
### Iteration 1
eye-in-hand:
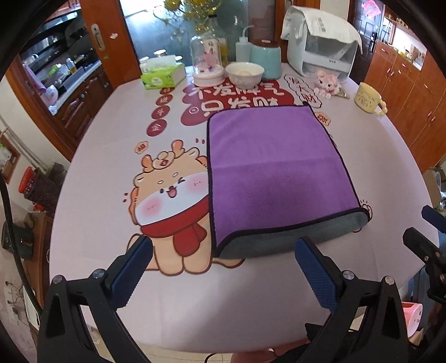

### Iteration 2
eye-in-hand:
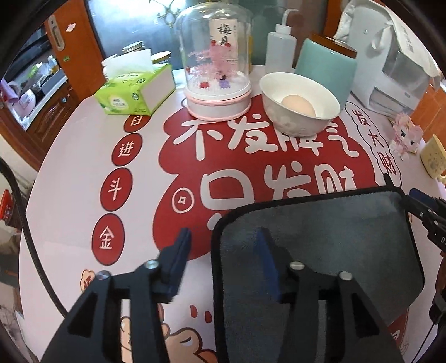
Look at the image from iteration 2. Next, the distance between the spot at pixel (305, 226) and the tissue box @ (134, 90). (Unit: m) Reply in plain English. The tissue box @ (134, 90) lies at a distance from the spot at pixel (305, 226) of about 0.297 m.
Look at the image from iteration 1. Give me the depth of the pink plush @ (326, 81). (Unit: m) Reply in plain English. Along the camera's viewing axis, the pink plush @ (326, 81) is 0.386 m out.

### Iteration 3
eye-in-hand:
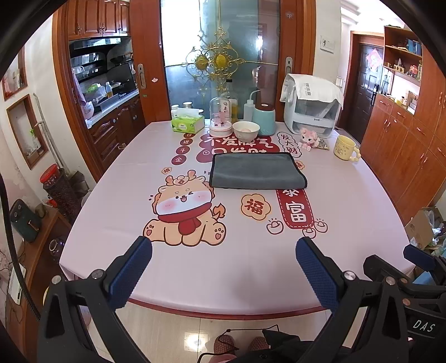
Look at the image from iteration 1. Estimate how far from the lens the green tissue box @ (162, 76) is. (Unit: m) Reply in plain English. As far as I can tell, the green tissue box @ (162, 76) is 0.448 m from the camera.
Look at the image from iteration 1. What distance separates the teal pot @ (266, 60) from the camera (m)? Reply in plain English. The camera depth at the teal pot @ (266, 60) is 0.409 m.
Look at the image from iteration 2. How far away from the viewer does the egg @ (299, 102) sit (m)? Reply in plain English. As far as I can tell, the egg @ (299, 102) is 0.193 m from the camera.
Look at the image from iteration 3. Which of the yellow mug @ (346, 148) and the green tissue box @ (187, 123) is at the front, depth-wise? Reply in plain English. Between the yellow mug @ (346, 148) and the green tissue box @ (187, 123), the lens is nearest to the yellow mug.
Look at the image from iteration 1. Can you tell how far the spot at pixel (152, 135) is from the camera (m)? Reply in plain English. Relative to the camera, the spot at pixel (152, 135) sits at a depth of 0.381 m.
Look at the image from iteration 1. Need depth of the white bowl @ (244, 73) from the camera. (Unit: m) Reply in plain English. The white bowl @ (244, 73) is at a depth of 0.427 m.
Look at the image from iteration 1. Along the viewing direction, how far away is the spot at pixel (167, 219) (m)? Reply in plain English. From the lens, the spot at pixel (167, 219) is about 0.279 m away.
